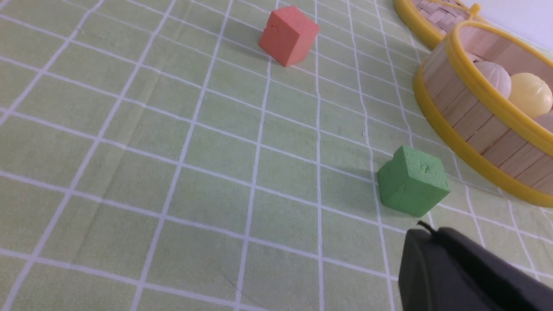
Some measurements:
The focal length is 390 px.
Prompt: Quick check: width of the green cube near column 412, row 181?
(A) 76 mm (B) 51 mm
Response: (B) 51 mm

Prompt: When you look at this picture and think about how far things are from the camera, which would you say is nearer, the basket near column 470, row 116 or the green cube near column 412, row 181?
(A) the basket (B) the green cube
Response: (B) the green cube

